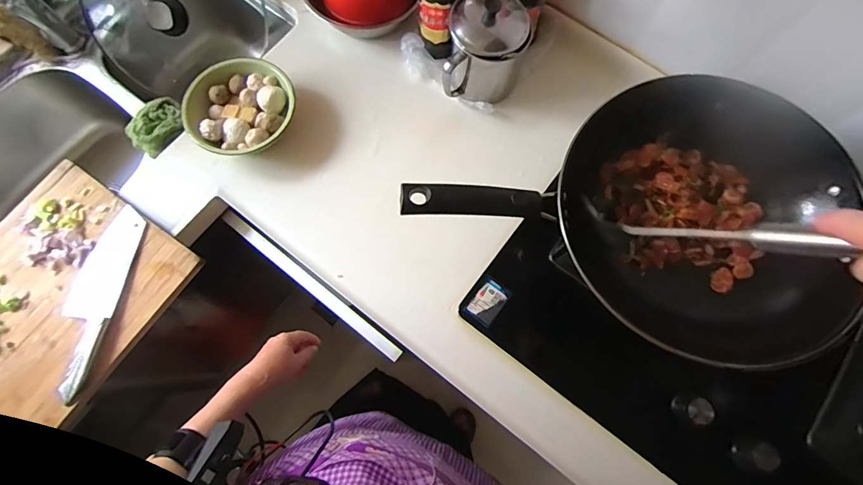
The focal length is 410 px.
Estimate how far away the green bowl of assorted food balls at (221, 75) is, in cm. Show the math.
Edges: (180, 106), (295, 106)
True size across the line of sight: about 19.2 cm
Size in the image = 295 - 180 = 115 px
Depth = focal length * true size / size in the image = 410 * 19.2 / 115 = 68.5 cm
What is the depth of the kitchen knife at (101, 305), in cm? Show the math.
Edges: (134, 209), (58, 393)
True size across the line of sight: about 29.7 cm
Size in the image = sqrt((134 - 58)^2 + (393 - 209)^2) = 199 px
Depth = focal length * true size / size in the image = 410 * 29.7 / 199 = 61.2 cm
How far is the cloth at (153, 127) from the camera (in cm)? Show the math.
Edges: (133, 146), (177, 102)
True size across the line of sight: about 11.2 cm
Size in the image = sqrt((177 - 133)^2 + (146 - 102)^2) = 62 px
Depth = focal length * true size / size in the image = 410 * 11.2 / 62 = 74.1 cm
